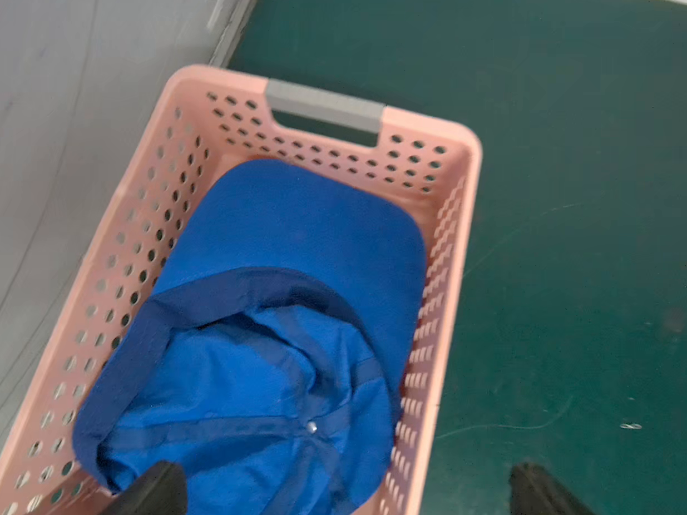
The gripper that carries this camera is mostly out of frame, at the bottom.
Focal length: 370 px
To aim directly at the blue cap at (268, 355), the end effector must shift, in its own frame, down.
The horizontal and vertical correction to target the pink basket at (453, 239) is 6 cm right and 0 cm up.
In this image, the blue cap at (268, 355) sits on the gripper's left.
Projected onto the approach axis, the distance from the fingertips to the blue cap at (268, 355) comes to 14 cm.
